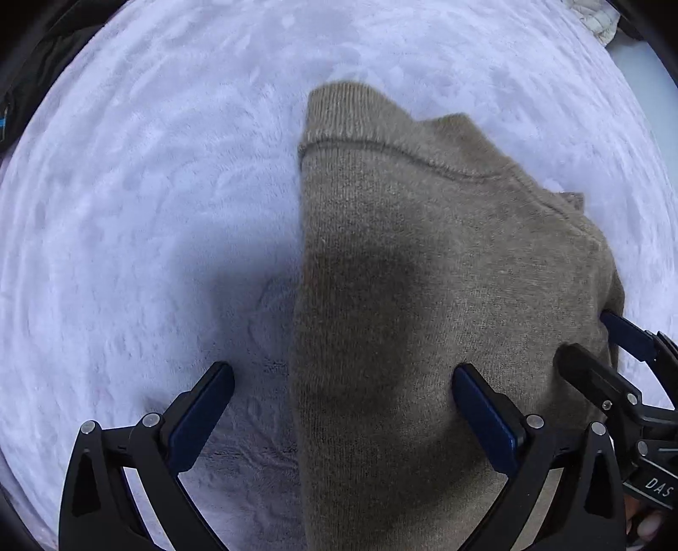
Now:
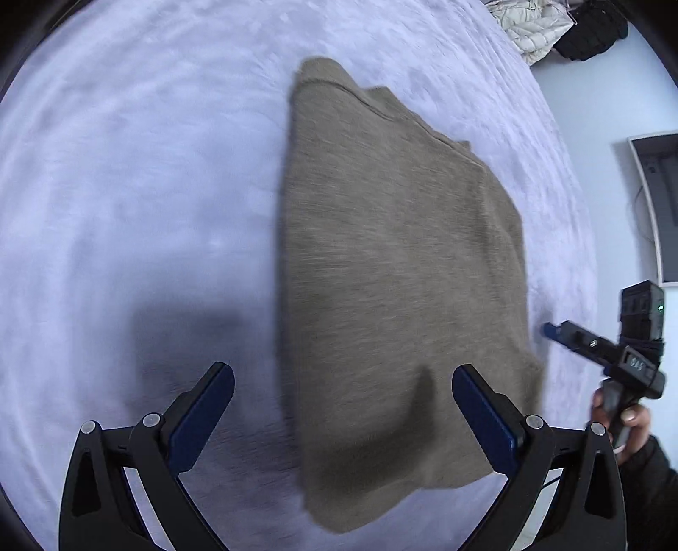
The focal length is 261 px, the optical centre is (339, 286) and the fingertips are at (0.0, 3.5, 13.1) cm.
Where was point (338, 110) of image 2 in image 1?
[369, 190]
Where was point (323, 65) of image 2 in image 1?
[343, 102]
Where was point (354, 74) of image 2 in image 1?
[407, 96]
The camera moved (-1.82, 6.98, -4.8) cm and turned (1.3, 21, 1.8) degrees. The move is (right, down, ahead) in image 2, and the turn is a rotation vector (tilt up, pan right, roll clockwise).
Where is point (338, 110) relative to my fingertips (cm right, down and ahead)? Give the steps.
Same point in image 1: (369, 190)
Lens distortion: too large to triangulate
Depth ≈ 12.7 cm
Right of the camera ≈ -0.1 cm
Down from the camera ≈ -10.2 cm
Offset = (right, down, depth) - fingertips = (-0.1, -10.2, 12.7) - (0.0, 3.5, 13.1) = (-0.1, -13.7, -0.4) cm
Would the fingertips close on that exact spot? no
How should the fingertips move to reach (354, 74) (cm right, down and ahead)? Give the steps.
Same point in image 1: (407, 96)
Lens distortion: too large to triangulate
Depth ≈ 14.4 cm
Right of the camera ≈ 1.1 cm
Down from the camera ≈ -15.4 cm
Offset = (right, down, depth) - fingertips = (1.1, -15.4, 14.4) - (0.0, 3.5, 13.1) = (1.1, -18.9, 1.3) cm
Would the fingertips close on that exact spot? no
